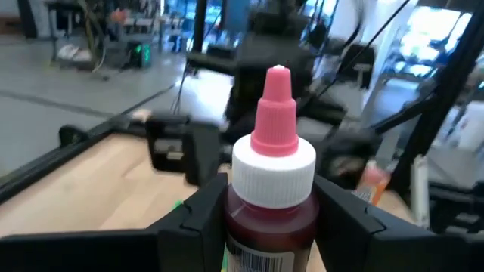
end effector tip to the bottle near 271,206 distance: 37 mm.
